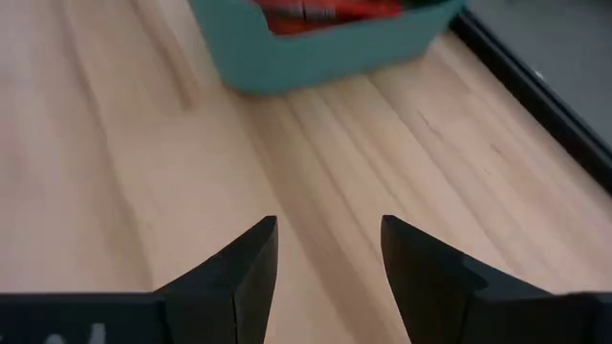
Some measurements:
Input: How much should the claw move across and up or down to aim at the teal basket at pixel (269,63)? (in cm)
Output: 3.8 centimeters to the left and 5.1 centimeters up
Input: Advance the TCP 40 centimeters along its approach direction: would it remain short of the teal basket?
Output: no
